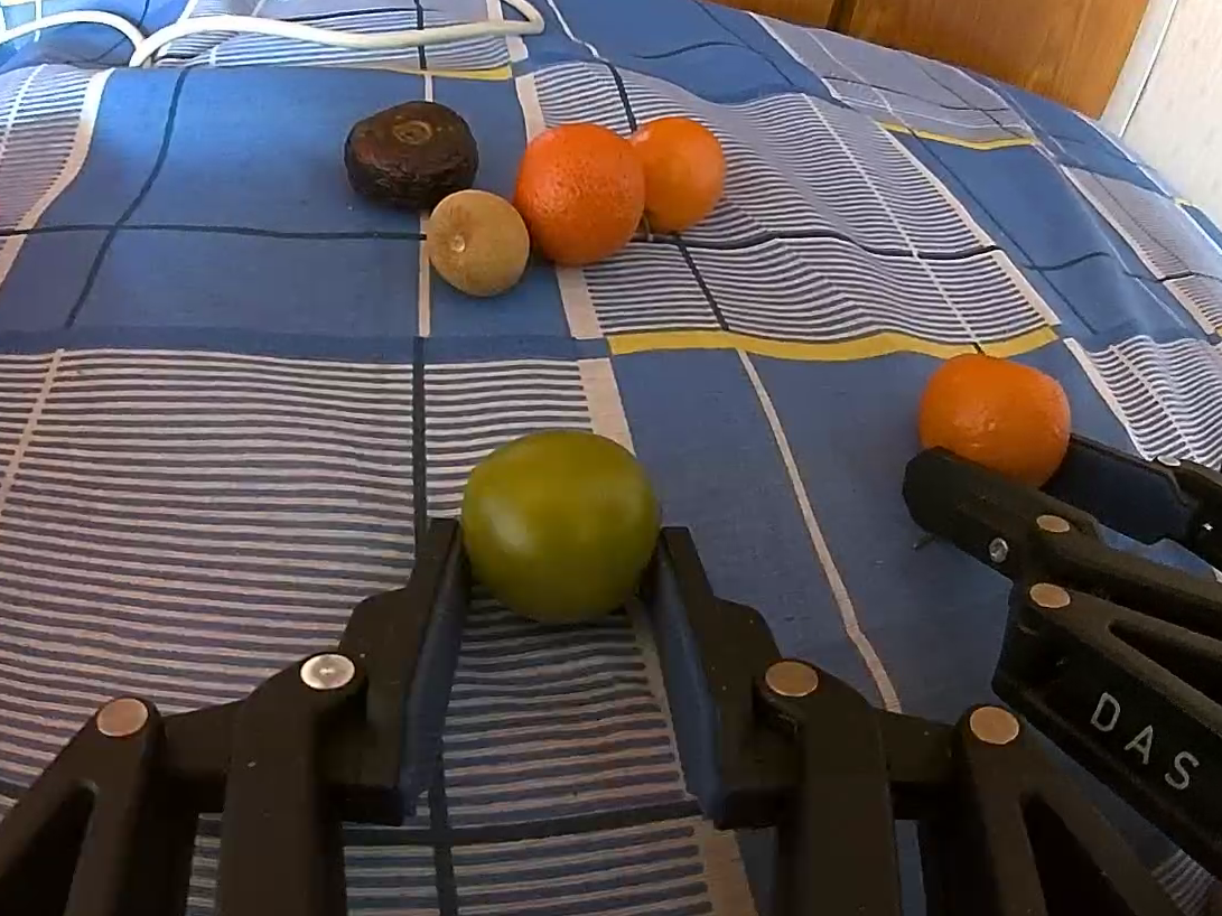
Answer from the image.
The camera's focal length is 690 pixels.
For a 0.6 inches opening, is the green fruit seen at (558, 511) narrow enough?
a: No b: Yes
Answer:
a: No
